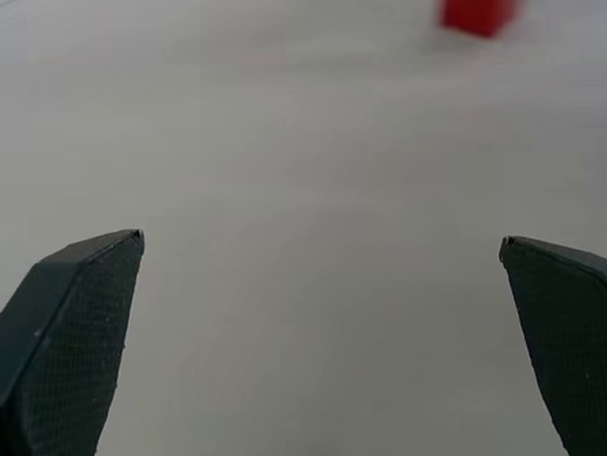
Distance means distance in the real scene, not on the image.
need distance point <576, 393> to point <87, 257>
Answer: Point <87, 257> lies at a distance from point <576, 393> of about 7.4 centimeters.
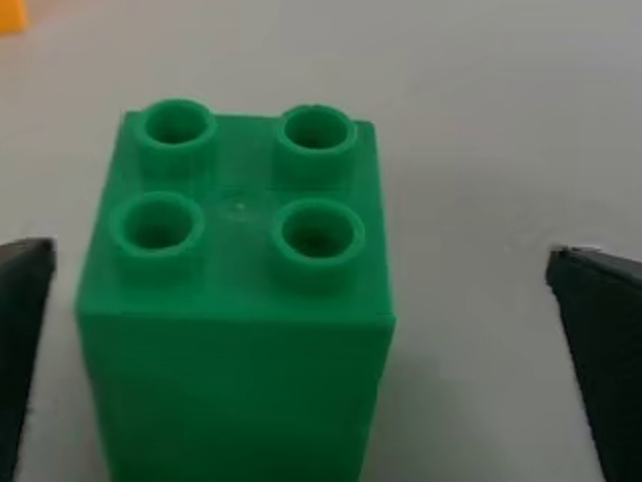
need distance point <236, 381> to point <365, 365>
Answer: Point <365, 365> lies at a distance from point <236, 381> of about 1.5 centimeters.
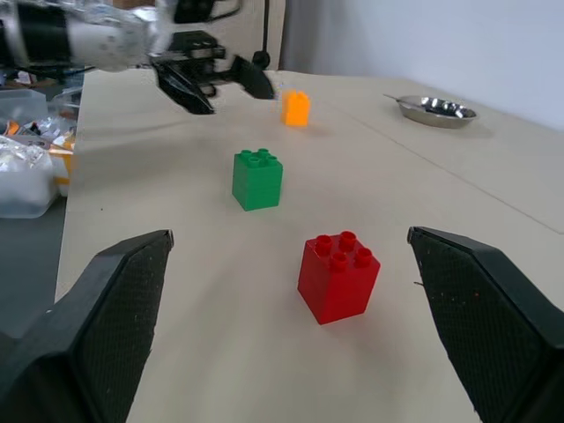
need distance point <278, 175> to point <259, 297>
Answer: Point <259, 297> lies at a distance from point <278, 175> of about 11.3 centimeters.
